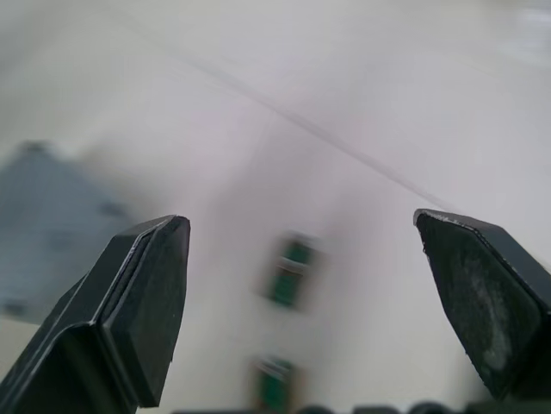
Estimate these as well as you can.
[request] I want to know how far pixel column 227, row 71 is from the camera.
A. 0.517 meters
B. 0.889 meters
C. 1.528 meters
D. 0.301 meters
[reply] D.
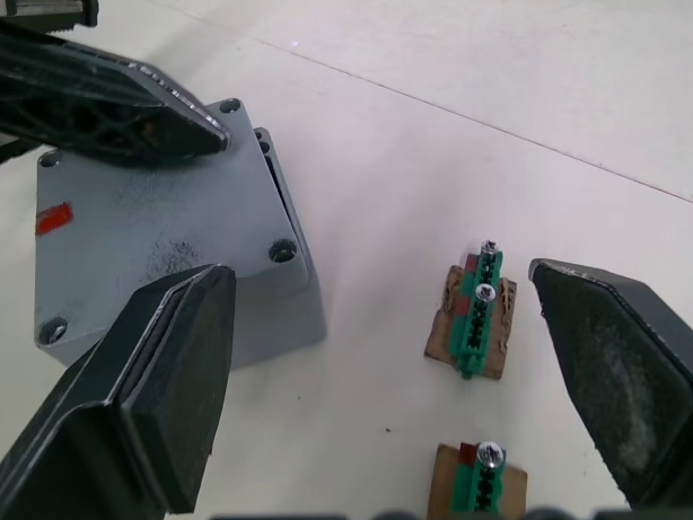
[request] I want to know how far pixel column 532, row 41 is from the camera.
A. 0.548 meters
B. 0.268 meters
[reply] B.
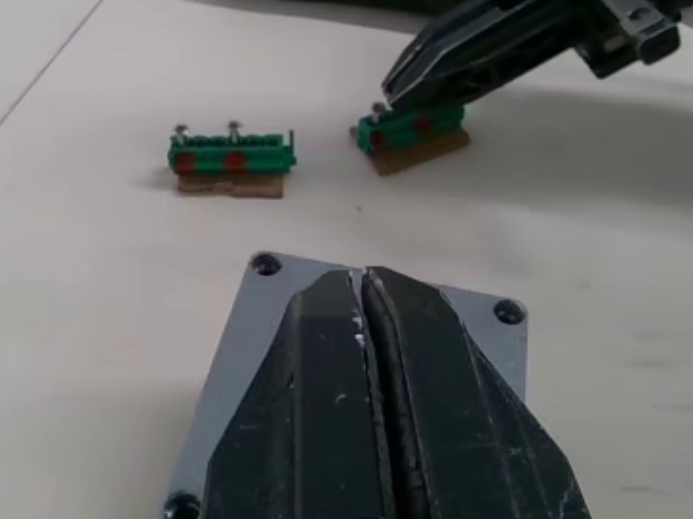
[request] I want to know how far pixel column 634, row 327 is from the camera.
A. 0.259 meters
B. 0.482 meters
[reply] A.
